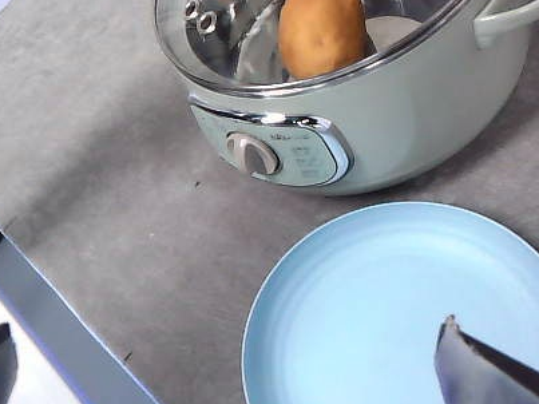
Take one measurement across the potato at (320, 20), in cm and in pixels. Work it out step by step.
Actual size ≈ 6.1 cm
Edge pixels: (278, 35), (362, 7)
Apparent size = √((362 - 278)² + (35 - 7)²) = 89 px
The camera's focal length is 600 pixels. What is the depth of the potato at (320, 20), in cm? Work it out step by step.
Depth = focal length × actual size / apparent size = 600 × 6.1 / 89 = 41.1 cm
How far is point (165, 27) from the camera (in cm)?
43.3
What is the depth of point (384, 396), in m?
0.38
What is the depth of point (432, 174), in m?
0.44
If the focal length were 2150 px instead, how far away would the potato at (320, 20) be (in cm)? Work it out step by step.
Depth = focal length × actual size / apparent size = 2150 × 6.1 / 89 = 147.4 cm
